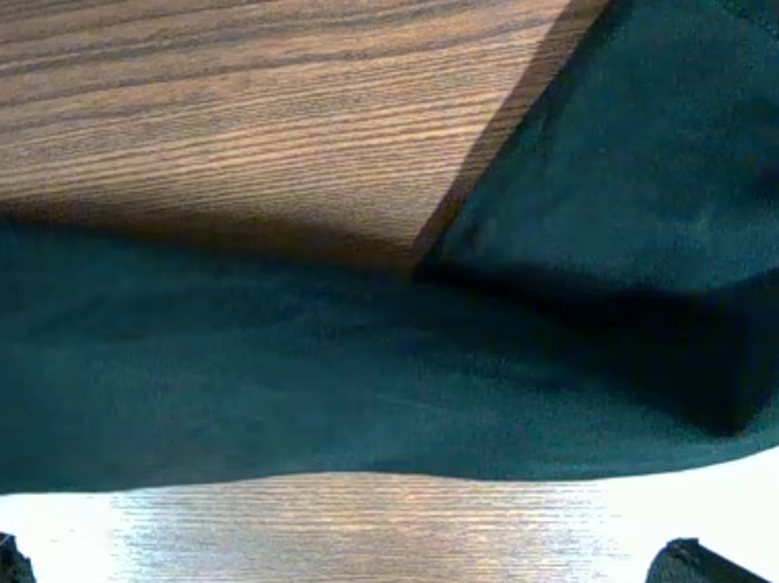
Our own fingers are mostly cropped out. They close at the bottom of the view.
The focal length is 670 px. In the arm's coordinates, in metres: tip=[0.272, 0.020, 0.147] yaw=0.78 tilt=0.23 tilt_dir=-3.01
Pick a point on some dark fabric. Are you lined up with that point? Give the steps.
Dark fabric: pixel (712, 270)
Going straight down, the gripper lands at: (412, 329)
Gap right in the picture ≈ 0.085 m
Gap up in the picture ≈ 0.022 m
Picture right, in the arm's axes = (cos(yaw), sin(yaw)) = (cos(0.78), sin(0.78)) = (0.711, 0.703)
Picture up, in the arm's axes = (-sin(yaw), cos(yaw)) = (-0.703, 0.711)
Move = gap right * picture right + gap up * picture up = 0.085 * (0.711, 0.703) + 0.022 * (-0.703, 0.711) = (0.045, 0.075) m
New position = tip + move = (0.272, 0.020) + (0.045, 0.075) = (0.317, 0.095) m
Distance to move = sqrt(0.045^2 + 0.075^2) = 0.087 m
Lined up (within 0.02 m)? 0.087 >= 0.02, so no
